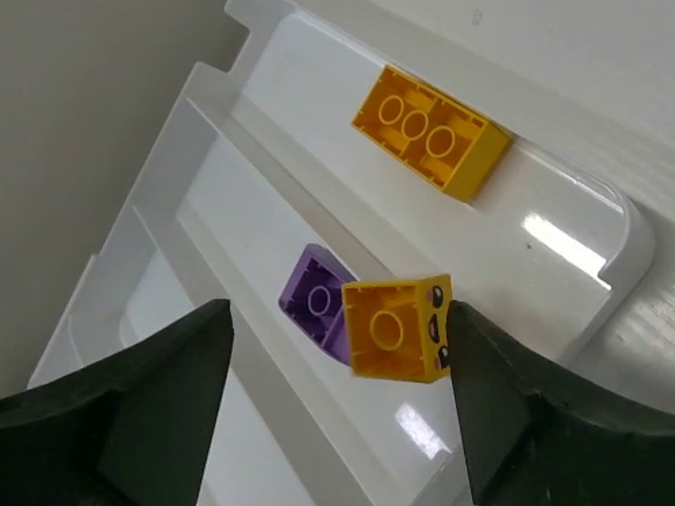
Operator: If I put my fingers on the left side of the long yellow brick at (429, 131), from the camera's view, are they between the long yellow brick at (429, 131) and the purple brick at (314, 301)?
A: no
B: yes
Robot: B
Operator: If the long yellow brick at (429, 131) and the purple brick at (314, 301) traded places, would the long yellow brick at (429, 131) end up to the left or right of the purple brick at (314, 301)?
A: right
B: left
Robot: B
